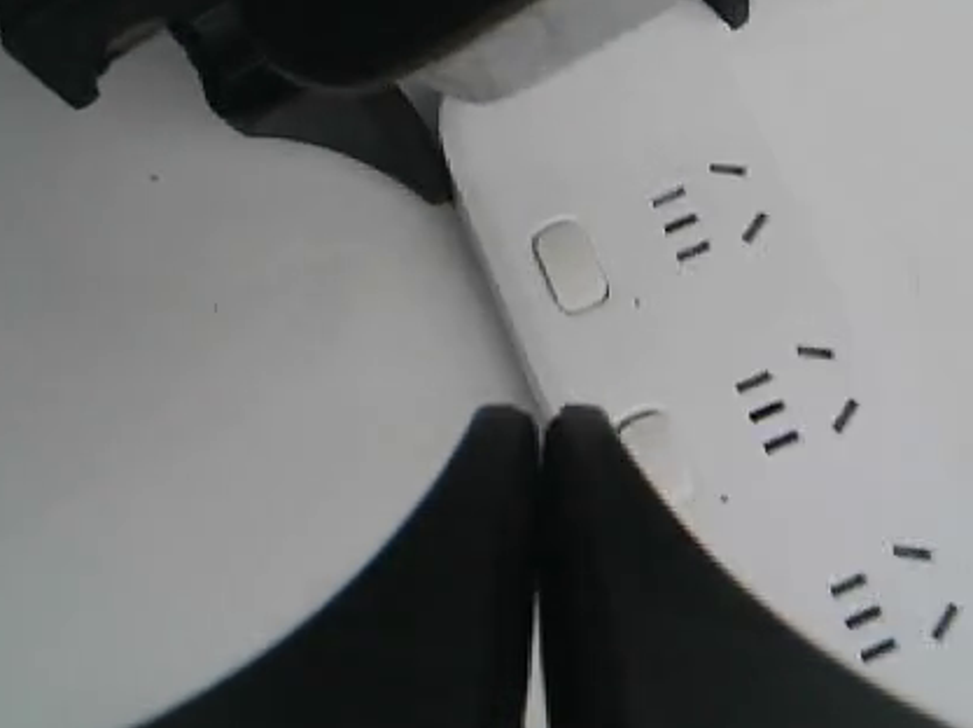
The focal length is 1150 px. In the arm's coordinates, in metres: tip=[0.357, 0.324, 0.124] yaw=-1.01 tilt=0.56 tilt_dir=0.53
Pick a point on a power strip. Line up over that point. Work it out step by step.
Power strip: at (670, 299)
Where the gripper would land: (507, 506)
Gap right in the picture ≈ 0.031 m
Gap up in the picture ≈ 0.042 m
Picture right, in the arm's axes = (cos(yaw), sin(yaw)) = (cos(-1.01), sin(-1.01)) = (0.532, -0.847)
Picture up, in the arm's axes = (-sin(yaw), cos(yaw)) = (0.847, 0.532)
Move = gap right * picture right + gap up * picture up = 0.031 * (0.532, -0.847) + 0.042 * (0.847, 0.532) = (0.052, -0.004) m
Goal = tip + move = (0.357, 0.324) + (0.052, -0.004) = (0.409, 0.320) m
Distance to move = sqrt(0.052^2 + (-0.004)^2) = 0.052 m
Lined up before the move (within 0.02 m)? 0.052 >= 0.02, so no
